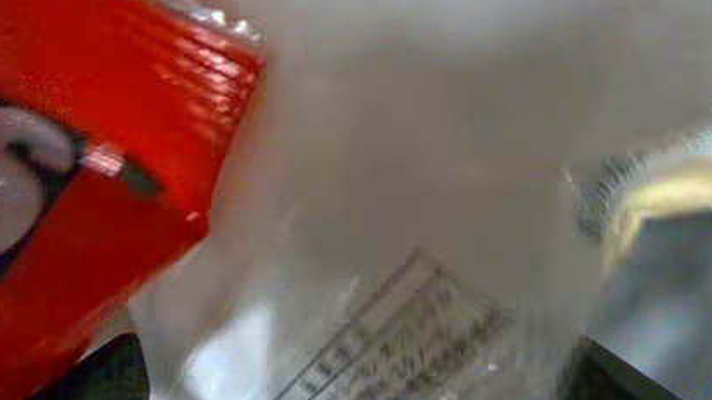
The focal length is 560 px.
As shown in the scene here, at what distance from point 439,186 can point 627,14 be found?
4.6cm

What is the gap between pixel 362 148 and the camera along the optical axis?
0.107m

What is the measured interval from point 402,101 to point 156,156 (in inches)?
1.79

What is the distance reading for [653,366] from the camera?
0.119 meters

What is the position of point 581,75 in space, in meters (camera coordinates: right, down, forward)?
(0.042, -0.023, 0.103)

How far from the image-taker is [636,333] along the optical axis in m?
0.119

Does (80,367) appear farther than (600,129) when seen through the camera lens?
No

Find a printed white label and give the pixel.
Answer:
(388, 352)

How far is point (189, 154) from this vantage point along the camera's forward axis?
9.9 centimetres

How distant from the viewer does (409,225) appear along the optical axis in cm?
11.1

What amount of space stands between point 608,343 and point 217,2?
0.104 metres

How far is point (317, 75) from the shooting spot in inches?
4.00

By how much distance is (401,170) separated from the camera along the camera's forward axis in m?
0.109

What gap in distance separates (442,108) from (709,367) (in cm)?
7.6

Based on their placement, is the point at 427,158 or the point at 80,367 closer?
the point at 80,367

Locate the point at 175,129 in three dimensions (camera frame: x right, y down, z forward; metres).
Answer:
(-0.032, -0.013, 0.098)

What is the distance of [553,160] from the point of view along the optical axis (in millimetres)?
108
